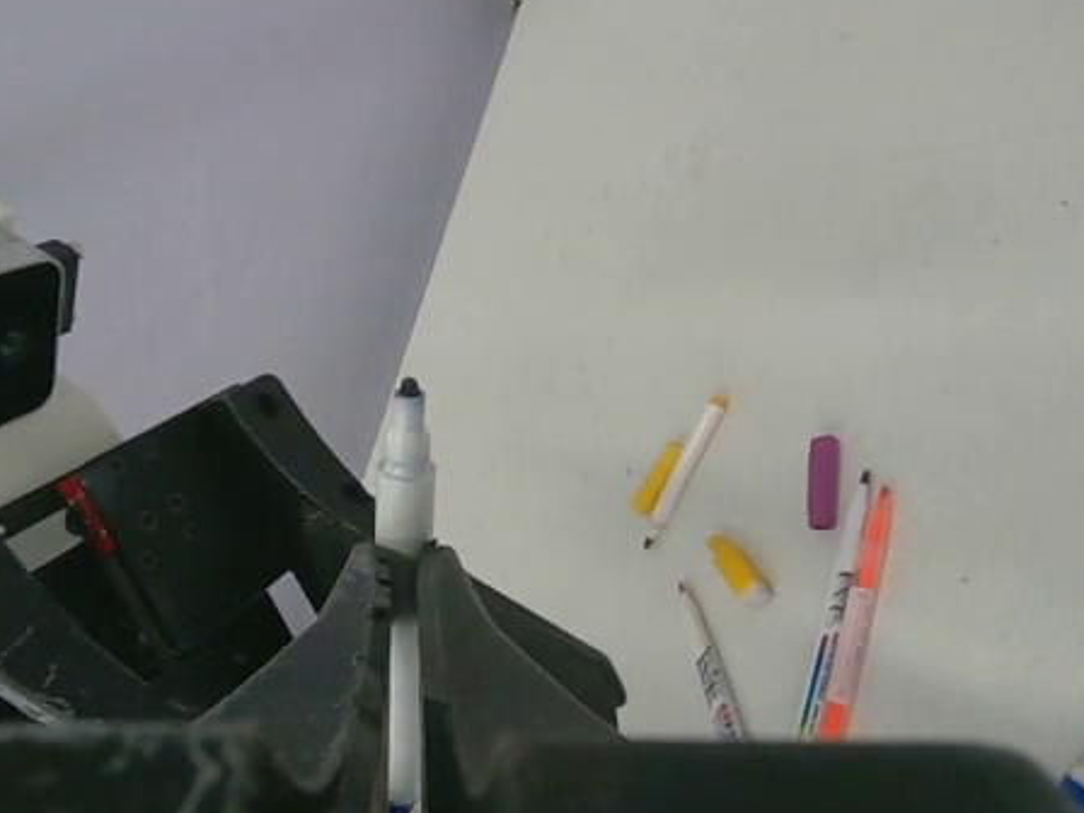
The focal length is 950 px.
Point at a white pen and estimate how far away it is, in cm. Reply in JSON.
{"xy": [405, 475], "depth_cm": 13.4}
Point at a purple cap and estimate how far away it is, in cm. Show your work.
Pixel: (826, 463)
Endpoints: (821, 529), (826, 437)
Size in the image = √((826 - 821)² + (529 - 437)²) = 92 px
Actual size ≈ 4.1 cm
Depth = focal length · actual size / size in the image = 950 · 4.1 / 92 = 42.3 cm
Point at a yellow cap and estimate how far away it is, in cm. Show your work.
Pixel: (734, 562)
Endpoints: (712, 536), (763, 603)
Size in the image = √((763 - 712)² + (603 - 536)²) = 84 px
Actual size ≈ 4.1 cm
Depth = focal length · actual size / size in the image = 950 · 4.1 / 84 = 46.4 cm
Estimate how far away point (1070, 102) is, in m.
0.384
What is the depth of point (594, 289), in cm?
60.1
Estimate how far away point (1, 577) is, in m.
0.175
